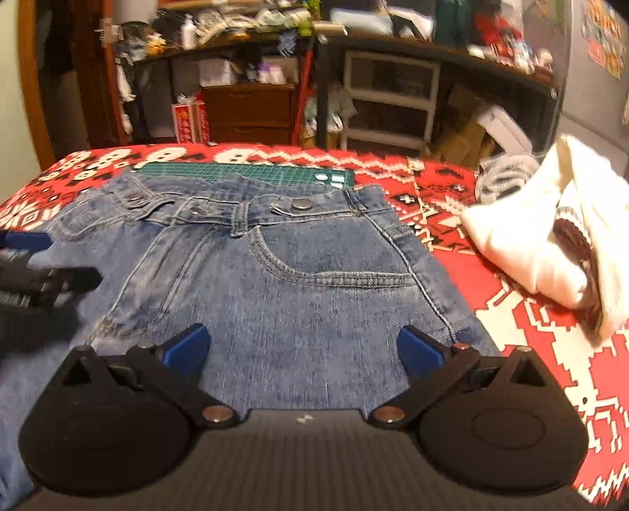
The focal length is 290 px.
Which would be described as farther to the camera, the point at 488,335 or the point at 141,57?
the point at 141,57

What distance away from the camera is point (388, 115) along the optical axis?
1.27 m

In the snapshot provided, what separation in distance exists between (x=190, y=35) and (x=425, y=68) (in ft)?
3.81

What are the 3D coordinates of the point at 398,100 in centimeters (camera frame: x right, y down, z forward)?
(45.7, -75.7, 121.0)

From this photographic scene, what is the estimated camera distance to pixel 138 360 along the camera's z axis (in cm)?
7.4

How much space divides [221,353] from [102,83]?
2.19 meters

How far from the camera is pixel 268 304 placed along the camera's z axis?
0.16 meters

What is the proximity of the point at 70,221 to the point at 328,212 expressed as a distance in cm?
27.0

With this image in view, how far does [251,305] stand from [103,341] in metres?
0.09

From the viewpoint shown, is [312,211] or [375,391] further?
[312,211]

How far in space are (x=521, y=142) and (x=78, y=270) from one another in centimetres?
133.6

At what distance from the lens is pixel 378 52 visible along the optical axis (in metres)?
1.07

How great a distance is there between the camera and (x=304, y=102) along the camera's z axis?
1.11m

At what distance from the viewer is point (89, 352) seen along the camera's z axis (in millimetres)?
69

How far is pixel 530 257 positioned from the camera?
0.543 ft

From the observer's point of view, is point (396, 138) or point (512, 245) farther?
point (396, 138)

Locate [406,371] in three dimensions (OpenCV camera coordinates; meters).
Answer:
(0.050, 0.056, 0.128)

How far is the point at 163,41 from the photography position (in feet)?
3.72

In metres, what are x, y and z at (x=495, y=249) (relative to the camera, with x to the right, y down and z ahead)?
(0.150, -0.006, 0.192)

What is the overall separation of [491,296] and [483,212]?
87 mm

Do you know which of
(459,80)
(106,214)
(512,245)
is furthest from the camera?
(459,80)

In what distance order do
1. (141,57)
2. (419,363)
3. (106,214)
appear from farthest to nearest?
1. (141,57)
2. (106,214)
3. (419,363)

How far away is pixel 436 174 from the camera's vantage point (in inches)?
13.71
